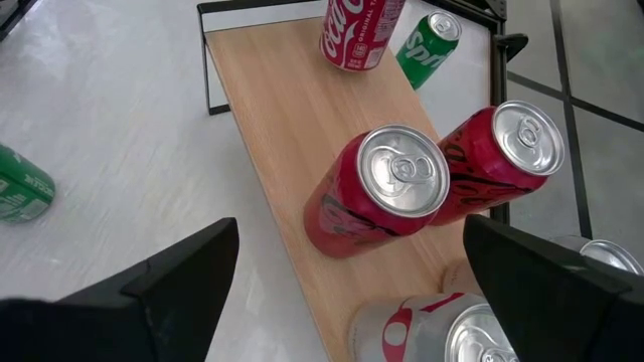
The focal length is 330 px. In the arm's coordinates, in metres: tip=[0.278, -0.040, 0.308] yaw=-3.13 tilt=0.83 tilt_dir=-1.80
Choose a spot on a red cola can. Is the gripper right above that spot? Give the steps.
Red cola can: pixel (376, 199)
Where the gripper would land: (260, 306)
Gap right in the image ≈ 0.029 m
Gap up in the image ≈ 0.032 m
Image right, in the arm's axes = (cos(yaw), sin(yaw)) = (cos(-3.13), sin(-3.13)) = (-1.000, -0.012)
Image up, in the arm's axes = (-sin(yaw), cos(yaw)) = (0.012, -1.000)
Move = gap right × image right + gap up × image up = 0.029 × (-1.000, -0.012) + 0.032 × (0.012, -1.000) = (-0.029, -0.032) m
Target = tip + move = (0.278, -0.040) + (-0.029, -0.032) = (0.249, -0.072) m
Length of the move = √((-0.029)² + (-0.032)²) = 0.043 m
Lined up (within 0.02 m)? 0.043 ≥ 0.02, so no
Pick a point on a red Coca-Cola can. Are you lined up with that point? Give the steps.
Red Coca-Cola can: pixel (360, 20)
Where the gripper would land: (260, 306)
Gap right in the image ≈ 0.048 m
Gap up in the image ≈ 0.218 m
Image right, in the arm's axes = (cos(yaw), sin(yaw)) = (cos(-3.13), sin(-3.13)) = (-1.000, -0.012)
Image up, in the arm's axes = (-sin(yaw), cos(yaw)) = (0.012, -1.000)
Move = gap right × image right + gap up × image up = 0.048 × (-1.000, -0.012) + 0.218 × (0.012, -1.000) = (-0.045, -0.219) m
Target = tip + move = (0.278, -0.040) + (-0.045, -0.219) = (0.233, -0.259) m
Length of the move = √((-0.045)² + (-0.219)²) = 0.224 m
Lined up (within 0.02 m)? 0.224 ≥ 0.02, so no
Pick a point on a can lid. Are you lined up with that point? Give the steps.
Can lid: pixel (404, 171)
Where the gripper would land: (260, 306)
Gap right in the image ≈ 0.046 m
Gap up in the image ≈ 0.049 m
Image right, in the arm's axes = (cos(yaw), sin(yaw)) = (cos(-3.13), sin(-3.13)) = (-1.000, -0.012)
Image up, in the arm's axes = (-sin(yaw), cos(yaw)) = (0.012, -1.000)
Move = gap right × image right + gap up × image up = 0.046 × (-1.000, -0.012) + 0.049 × (0.012, -1.000) = (-0.045, -0.050) m
Target = tip + move = (0.278, -0.040) + (-0.045, -0.050) = (0.233, -0.090) m
Length of the move = √((-0.045)² + (-0.050)²) = 0.067 m
Lined up (within 0.02 m)? 0.067 ≥ 0.02, so no
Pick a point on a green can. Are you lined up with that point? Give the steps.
Green can: pixel (430, 44)
Where the gripper would land: (260, 306)
Gap right in the image ≈ 0.197 m
Gap up in the image ≈ 0.337 m
Image right, in the arm's axes = (cos(yaw), sin(yaw)) = (cos(-3.13), sin(-3.13)) = (-1.000, -0.012)
Image up, in the arm's axes = (-sin(yaw), cos(yaw)) = (0.012, -1.000)
Move = gap right × image right + gap up × image up = 0.197 × (-1.000, -0.012) + 0.337 × (0.012, -1.000) = (-0.193, -0.339) m
Target = tip + move = (0.278, -0.040) + (-0.193, -0.339) = (0.085, -0.379) m
Length of the move = √((-0.193)² + (-0.339)²) = 0.390 m
Lined up (within 0.02 m)? 0.390 ≥ 0.02, so no
